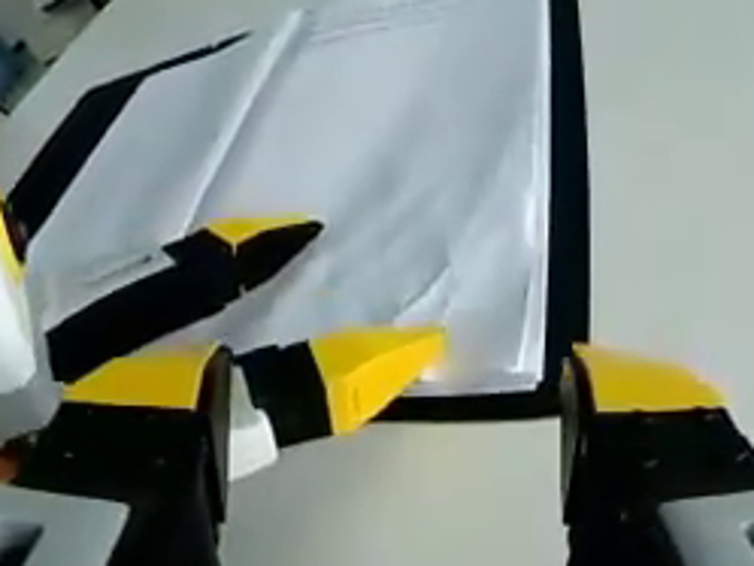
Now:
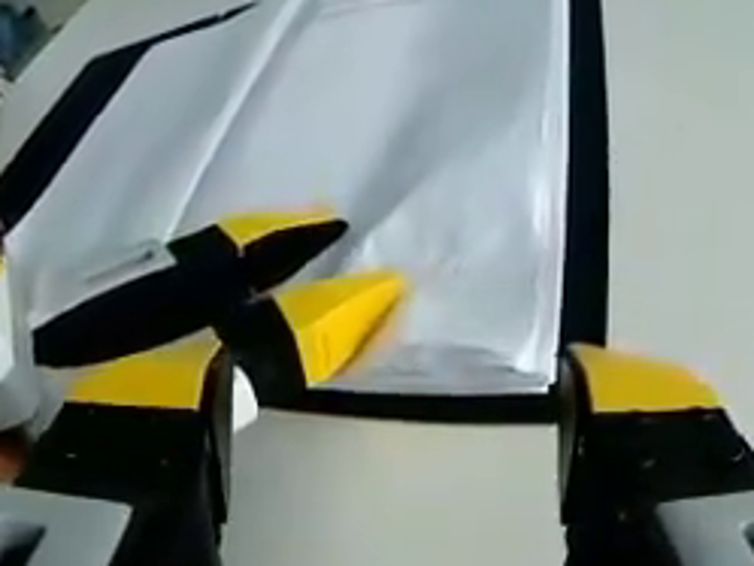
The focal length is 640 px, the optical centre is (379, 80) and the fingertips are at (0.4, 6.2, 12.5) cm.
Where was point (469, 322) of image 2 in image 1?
[466, 329]
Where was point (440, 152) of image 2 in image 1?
[431, 169]
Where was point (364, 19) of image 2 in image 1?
[354, 45]
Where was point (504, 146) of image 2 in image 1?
[492, 162]
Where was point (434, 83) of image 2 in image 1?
[424, 103]
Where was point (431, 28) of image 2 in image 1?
[420, 52]
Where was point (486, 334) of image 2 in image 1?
[481, 339]
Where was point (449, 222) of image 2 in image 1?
[444, 234]
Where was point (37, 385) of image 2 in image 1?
[55, 391]
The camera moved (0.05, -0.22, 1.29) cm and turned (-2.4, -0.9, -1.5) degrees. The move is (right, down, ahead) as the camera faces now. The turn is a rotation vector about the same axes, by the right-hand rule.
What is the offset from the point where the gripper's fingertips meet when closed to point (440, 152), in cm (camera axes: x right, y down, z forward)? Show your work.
In image 1: (431, 169)
Lens distortion: small
Without the rotation = (431, 169) rotated by (2.4, 0.9, 1.5) degrees = (439, 143)
Disparity in y = 143 - 152 = -9 px, too small to triangulate
Estimated depth ≈ 25.8 cm
Right of the camera = (x - centre x) * depth / focal length = (440 - 379) * 25.8 / 640 = 2.5 cm
Down from the camera = (y - centre y) * depth / focal length = (152 - 80) * 25.8 / 640 = 2.9 cm
Offset = (right, down, depth) - fingertips = (2.5, 2.9, 25.8) - (0.4, 6.2, 12.5) = (2.1, -3.3, 13.3) cm
Is that point where the fingertips would close? no
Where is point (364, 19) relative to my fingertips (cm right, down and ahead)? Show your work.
In image 1: (354, 45)
Lens distortion: small
Without the rotation = (354, 45) rotated by (2.4, 0.9, 1.5) degrees = (365, 18)
Disparity in x = 365 - 364 = 1 px, too small to triangulate
Estimated depth ≈ 37.6 cm
Right of the camera = (x - centre x) * depth / focal length = (364 - 379) * 37.6 / 640 = -0.9 cm
Down from the camera = (y - centre y) * depth / focal length = (19 - 80) * 37.6 / 640 = -3.6 cm
Offset = (right, down, depth) - fingertips = (-0.9, -3.6, 37.6) - (0.4, 6.2, 12.5) = (-1.3, -9.8, 25.1) cm
Is that point where the fingertips would close? no
